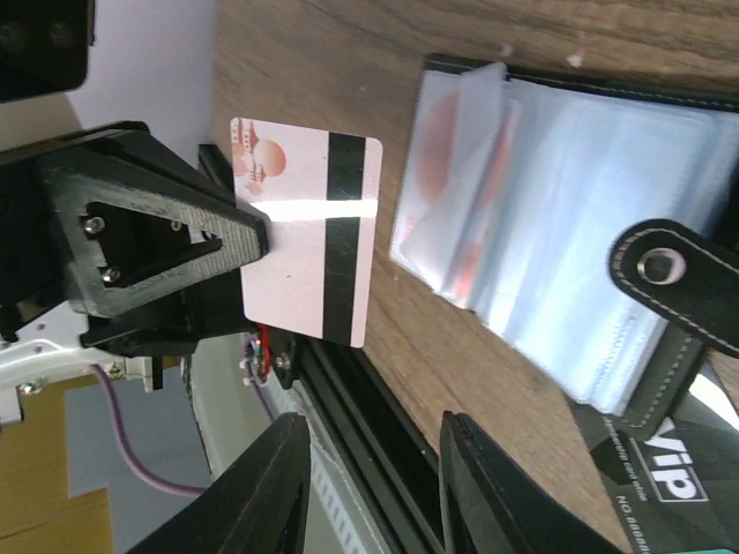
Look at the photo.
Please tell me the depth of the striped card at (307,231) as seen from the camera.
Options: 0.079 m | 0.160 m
0.160 m
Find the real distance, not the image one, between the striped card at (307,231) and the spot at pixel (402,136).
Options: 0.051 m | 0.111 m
0.111 m
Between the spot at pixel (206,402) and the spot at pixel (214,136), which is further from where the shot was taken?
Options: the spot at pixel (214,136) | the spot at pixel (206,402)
the spot at pixel (206,402)
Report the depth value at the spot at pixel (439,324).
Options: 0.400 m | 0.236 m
0.236 m
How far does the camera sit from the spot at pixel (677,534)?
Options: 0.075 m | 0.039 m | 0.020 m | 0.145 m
0.145 m
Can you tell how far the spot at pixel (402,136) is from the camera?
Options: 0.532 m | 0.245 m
0.245 m
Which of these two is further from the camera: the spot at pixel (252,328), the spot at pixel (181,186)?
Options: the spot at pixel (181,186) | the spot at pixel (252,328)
the spot at pixel (252,328)
